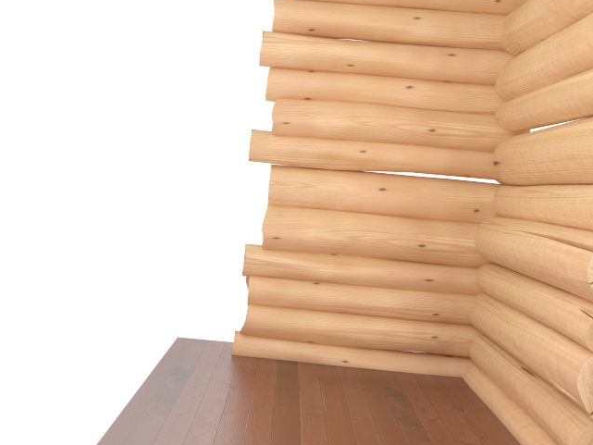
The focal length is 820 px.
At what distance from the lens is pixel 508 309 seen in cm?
733

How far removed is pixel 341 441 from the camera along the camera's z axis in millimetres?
5837

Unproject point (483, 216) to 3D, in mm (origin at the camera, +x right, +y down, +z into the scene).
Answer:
(1867, -66, 8324)

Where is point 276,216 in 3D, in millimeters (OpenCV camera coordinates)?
(-207, -56, 8270)

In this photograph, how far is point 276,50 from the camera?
8.10 m

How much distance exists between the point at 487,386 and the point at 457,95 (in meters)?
2.83

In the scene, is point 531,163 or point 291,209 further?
point 291,209

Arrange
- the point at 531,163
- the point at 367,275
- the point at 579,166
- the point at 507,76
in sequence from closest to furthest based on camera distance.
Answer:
the point at 579,166 → the point at 531,163 → the point at 507,76 → the point at 367,275

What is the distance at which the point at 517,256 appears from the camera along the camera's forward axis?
6.63 m

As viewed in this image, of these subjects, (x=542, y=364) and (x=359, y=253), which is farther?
(x=359, y=253)

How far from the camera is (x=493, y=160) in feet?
27.1

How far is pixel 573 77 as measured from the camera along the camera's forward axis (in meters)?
6.14

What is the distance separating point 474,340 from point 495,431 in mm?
1897

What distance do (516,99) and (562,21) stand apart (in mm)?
1149

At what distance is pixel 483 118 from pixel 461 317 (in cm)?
200

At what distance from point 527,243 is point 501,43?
8.48 feet

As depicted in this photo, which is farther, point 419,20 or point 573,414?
point 419,20

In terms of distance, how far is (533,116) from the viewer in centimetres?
707

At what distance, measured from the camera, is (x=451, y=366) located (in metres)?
8.37

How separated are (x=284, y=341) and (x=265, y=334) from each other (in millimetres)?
206

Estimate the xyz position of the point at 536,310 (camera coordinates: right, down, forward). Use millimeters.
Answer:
(1809, 664, 6322)

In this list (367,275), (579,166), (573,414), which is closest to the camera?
(573,414)

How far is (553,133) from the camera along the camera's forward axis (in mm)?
6485
